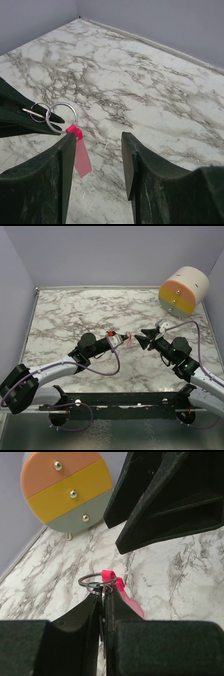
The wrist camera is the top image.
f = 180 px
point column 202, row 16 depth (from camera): 53.5cm
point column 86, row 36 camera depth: 71.6cm
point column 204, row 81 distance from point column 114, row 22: 44.7cm
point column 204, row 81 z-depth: 53.3cm
